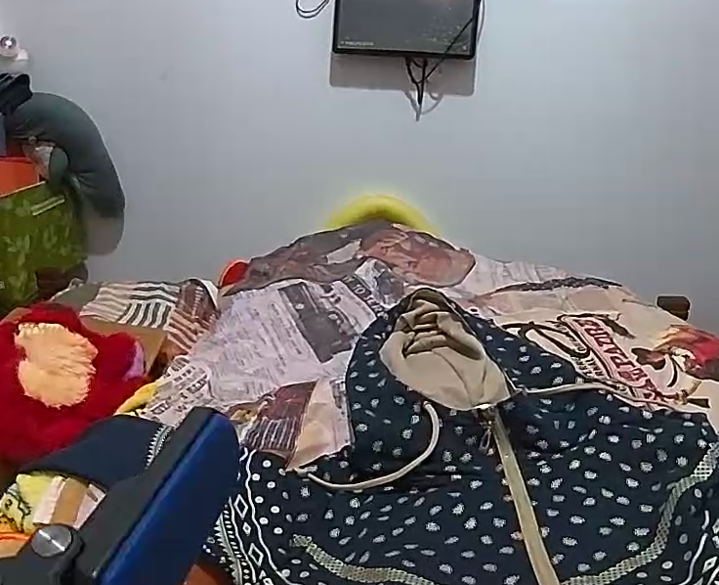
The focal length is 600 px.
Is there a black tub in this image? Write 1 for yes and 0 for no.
0
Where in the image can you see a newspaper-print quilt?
[310, 337]
